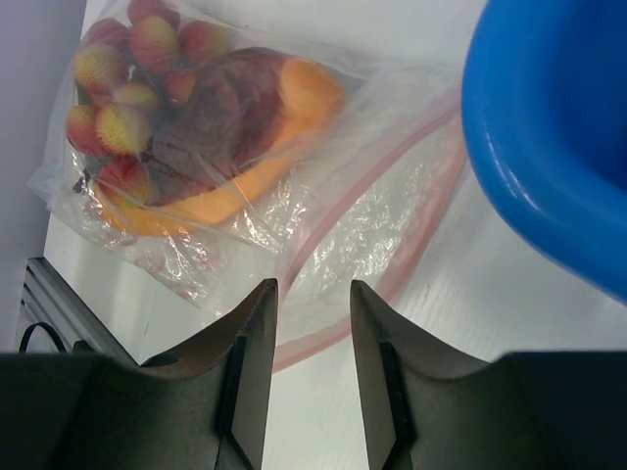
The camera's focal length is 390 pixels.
What's the depth to the surface at (x=224, y=267)? Measure in millimetres. about 311 millimeters
If you stretched a string from the surface at (x=171, y=133) straight to the surface at (x=482, y=30), how long would it be? Measure in millimetres. about 226 millimeters
Find the distance between the surface at (x=213, y=344) and the camera. Measure in millimetres. about 86 millimeters
Which is closer: the surface at (x=482, y=30), the surface at (x=171, y=133)? the surface at (x=482, y=30)
Which one is deeper in the image, the surface at (x=372, y=143) or the surface at (x=197, y=292)? the surface at (x=197, y=292)
